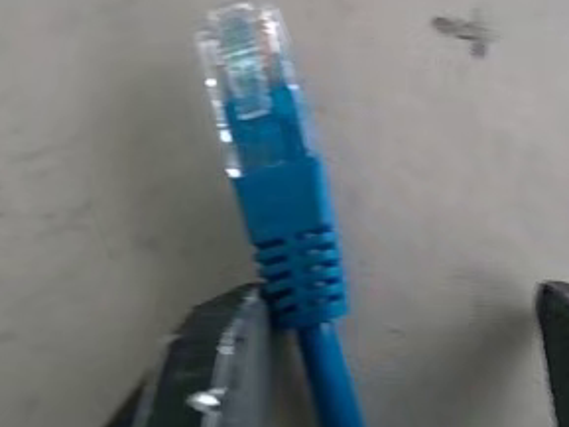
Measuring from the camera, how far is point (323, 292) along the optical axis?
3.64 inches

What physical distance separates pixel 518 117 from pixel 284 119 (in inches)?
1.53

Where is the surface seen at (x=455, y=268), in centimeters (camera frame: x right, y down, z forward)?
(2.4, 0.8, 10.6)

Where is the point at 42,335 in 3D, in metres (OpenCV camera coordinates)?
(-0.032, 0.016, 0.105)

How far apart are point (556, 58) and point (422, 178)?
0.028 m

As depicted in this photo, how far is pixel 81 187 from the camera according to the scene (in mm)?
109

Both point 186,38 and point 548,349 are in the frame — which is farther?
point 186,38

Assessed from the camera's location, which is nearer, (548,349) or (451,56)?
(548,349)

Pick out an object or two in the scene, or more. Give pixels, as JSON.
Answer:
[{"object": "blue cable", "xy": [302, 288]}]

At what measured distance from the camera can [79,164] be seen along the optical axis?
0.110 metres

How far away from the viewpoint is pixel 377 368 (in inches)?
4.04

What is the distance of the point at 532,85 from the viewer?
112mm

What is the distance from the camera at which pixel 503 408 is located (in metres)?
0.101

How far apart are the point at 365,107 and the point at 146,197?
34 millimetres

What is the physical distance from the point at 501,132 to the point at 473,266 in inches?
0.79

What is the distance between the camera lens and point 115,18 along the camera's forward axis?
11.5 centimetres

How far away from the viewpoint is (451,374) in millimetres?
102

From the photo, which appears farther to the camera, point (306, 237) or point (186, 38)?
point (186, 38)
